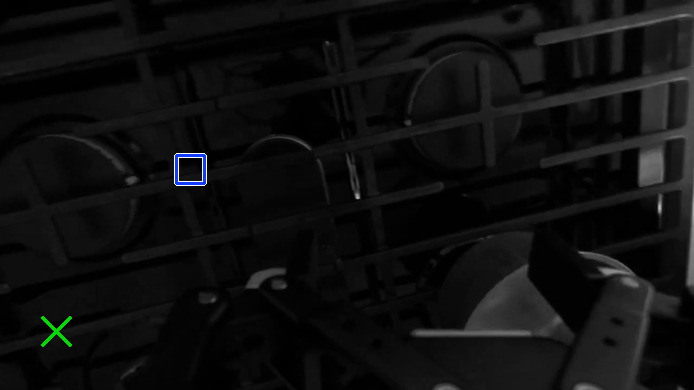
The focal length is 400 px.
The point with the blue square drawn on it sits 316 mm from the camera.
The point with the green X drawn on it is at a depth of 326 mm.
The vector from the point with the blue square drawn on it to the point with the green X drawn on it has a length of 175 mm.
